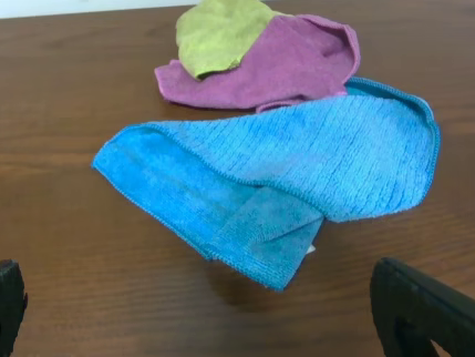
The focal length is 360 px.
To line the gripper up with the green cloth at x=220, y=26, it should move three centimetres right and three centimetres up.
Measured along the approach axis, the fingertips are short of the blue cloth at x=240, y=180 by eighteen centimetres.
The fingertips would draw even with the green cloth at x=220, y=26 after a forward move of thirty-nine centimetres.
